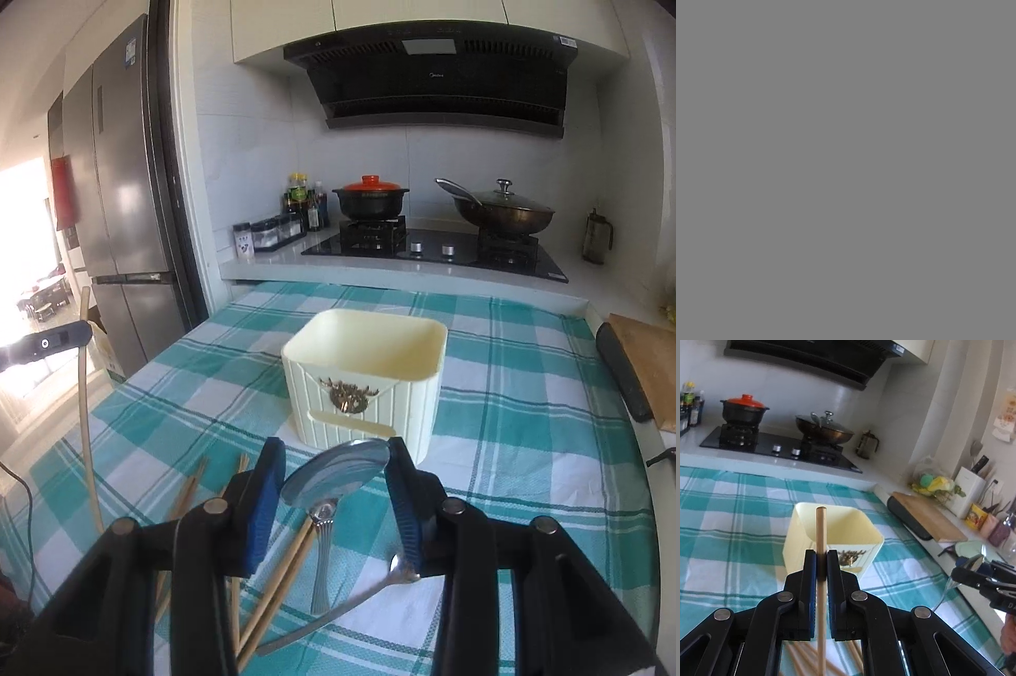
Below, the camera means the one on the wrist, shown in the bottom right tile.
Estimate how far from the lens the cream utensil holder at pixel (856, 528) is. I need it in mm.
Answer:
457 millimeters
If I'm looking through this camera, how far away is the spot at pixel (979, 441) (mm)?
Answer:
983 millimeters
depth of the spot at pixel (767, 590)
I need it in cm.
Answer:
33.0 centimeters
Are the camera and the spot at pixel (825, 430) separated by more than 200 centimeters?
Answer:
No
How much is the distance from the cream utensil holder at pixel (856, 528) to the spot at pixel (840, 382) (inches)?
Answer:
40.0 inches
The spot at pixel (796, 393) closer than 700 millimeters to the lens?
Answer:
No
